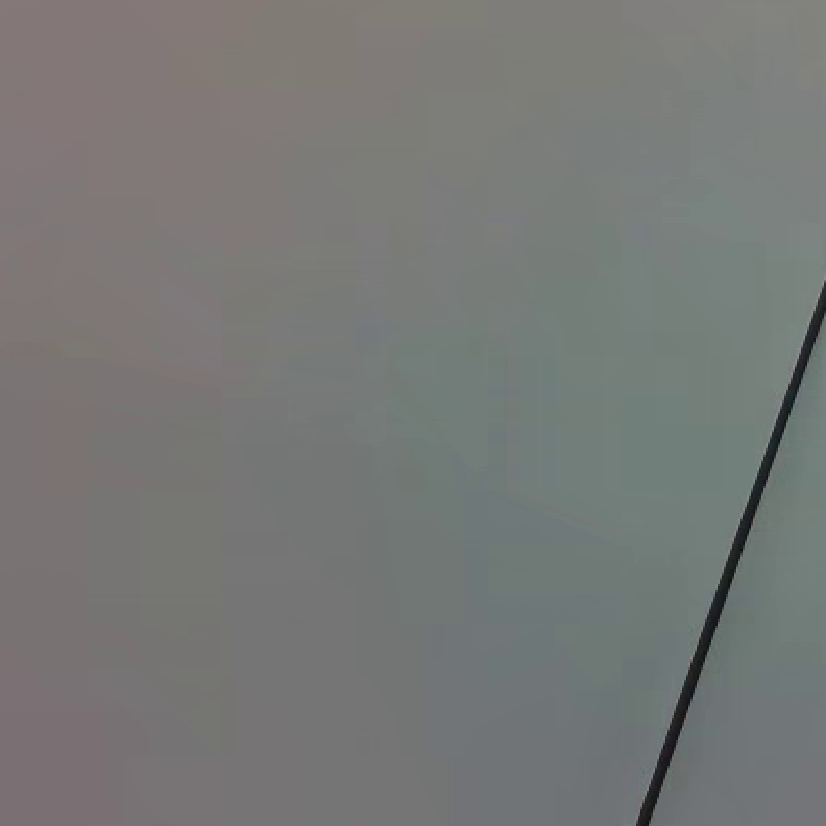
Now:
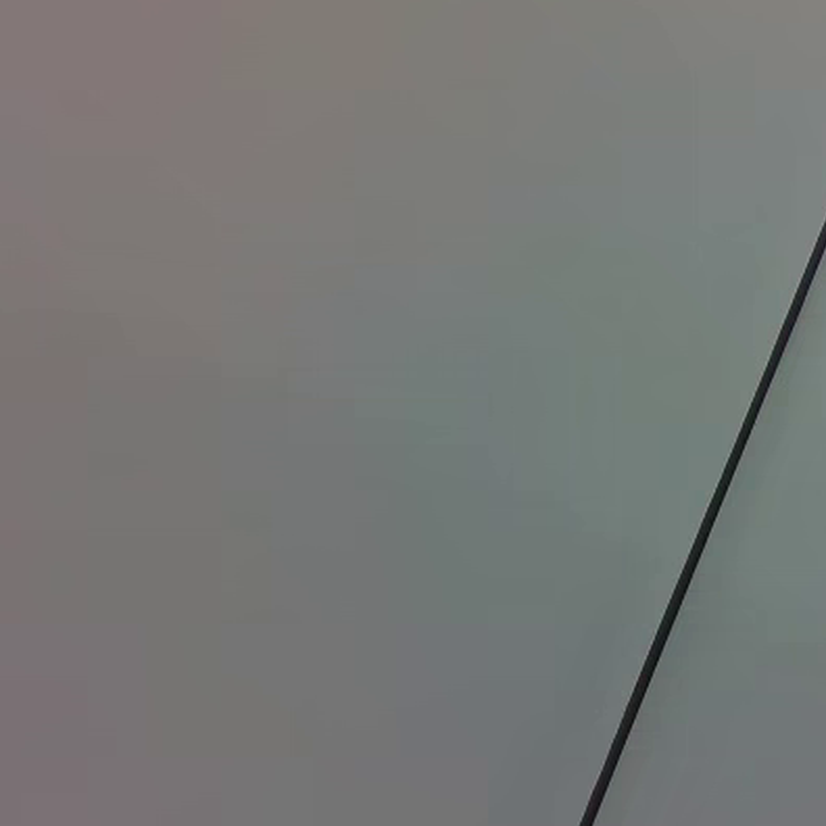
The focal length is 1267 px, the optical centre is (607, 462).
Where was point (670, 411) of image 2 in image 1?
[698, 427]
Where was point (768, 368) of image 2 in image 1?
[793, 378]
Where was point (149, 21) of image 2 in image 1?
[169, 73]
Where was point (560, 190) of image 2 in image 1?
[578, 214]
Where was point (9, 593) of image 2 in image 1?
[60, 640]
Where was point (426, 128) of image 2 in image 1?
[444, 161]
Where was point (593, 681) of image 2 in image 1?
[634, 698]
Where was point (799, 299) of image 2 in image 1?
[821, 308]
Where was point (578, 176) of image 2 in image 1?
[595, 199]
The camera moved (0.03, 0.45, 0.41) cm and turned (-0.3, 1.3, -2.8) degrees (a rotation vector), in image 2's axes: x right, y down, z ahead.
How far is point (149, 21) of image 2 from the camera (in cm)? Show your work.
Match in image 1: (169, 73)
Lens distortion: small
Corrected for the turn = (169, 73) rotated by (0.3, -1.3, 2.8) degrees = (156, 41)
Disparity in y = 41 - 21 = 20 px
Pixels from centre = 41 - 462 = -421 px
Depth = (focal length * move down - pixels from centre * move ahead) / disparity = (1267 * 0.45 - (-421) * 0.41) / 20 = (570.15 - (-172.61)) / 20 = 742.76 / 20 = 37.1 cm
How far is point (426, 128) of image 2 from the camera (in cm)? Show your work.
Match in image 1: (444, 161)
Lens distortion: small
Corrected for the turn = (444, 161) rotated by (0.3, -1.3, 2.8) degrees = (430, 145)
Disparity in y = 145 - 128 = 17 px
Pixels from centre = 145 - 462 = -317 px
Depth = (focal length * move down - pixels from centre * move ahead) / disparity = (1267 * 0.45 - (-317) * 0.41) / 17 = (570.15 - (-129.97)) / 17 = 700.12 / 17 = 41.2 cm
